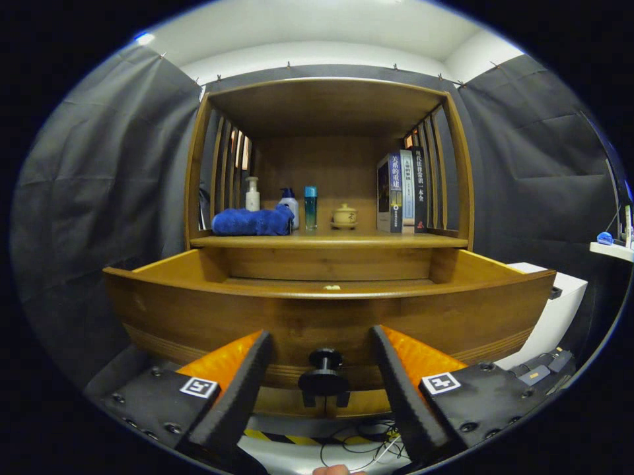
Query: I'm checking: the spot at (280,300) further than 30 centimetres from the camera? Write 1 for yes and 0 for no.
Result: 0
